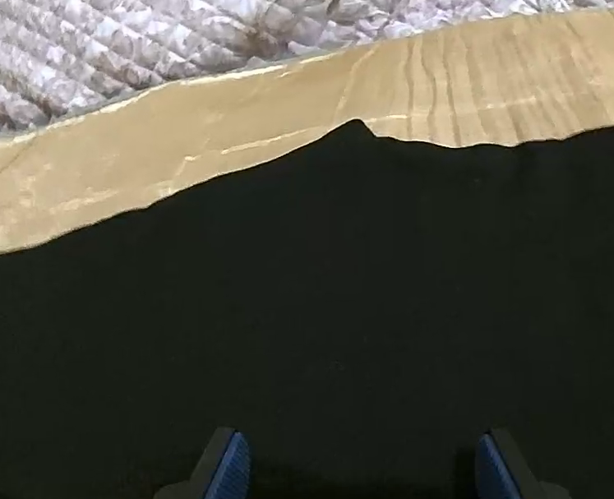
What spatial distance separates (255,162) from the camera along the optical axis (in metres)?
0.31

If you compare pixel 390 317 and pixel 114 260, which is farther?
pixel 114 260

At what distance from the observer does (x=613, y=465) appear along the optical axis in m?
0.10

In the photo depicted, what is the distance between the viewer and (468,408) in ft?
0.43

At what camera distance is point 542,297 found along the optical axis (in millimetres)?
151

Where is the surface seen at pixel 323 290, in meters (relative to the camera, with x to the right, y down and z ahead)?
(0.006, 0.015, 0.189)

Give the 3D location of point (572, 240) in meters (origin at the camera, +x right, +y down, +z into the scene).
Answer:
(0.095, -0.005, 0.164)

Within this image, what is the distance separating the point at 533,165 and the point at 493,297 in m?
0.08

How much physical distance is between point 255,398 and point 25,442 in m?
0.11

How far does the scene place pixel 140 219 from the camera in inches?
11.43

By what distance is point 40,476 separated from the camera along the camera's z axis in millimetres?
163

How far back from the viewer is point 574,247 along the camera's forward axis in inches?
6.34

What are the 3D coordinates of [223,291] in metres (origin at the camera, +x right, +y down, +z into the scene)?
(-0.035, 0.017, 0.209)

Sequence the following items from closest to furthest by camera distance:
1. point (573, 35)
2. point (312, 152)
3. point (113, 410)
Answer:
point (113, 410)
point (312, 152)
point (573, 35)

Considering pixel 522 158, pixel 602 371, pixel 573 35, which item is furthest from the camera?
pixel 573 35

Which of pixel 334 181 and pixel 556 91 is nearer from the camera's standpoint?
pixel 334 181

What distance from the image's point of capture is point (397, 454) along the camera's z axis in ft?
0.42

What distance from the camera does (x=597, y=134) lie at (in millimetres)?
207

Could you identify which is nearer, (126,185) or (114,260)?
(114,260)

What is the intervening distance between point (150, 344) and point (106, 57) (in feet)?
1.58

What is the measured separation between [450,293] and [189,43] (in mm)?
470

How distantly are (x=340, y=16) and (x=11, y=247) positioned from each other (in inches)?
14.93

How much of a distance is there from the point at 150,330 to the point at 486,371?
138mm
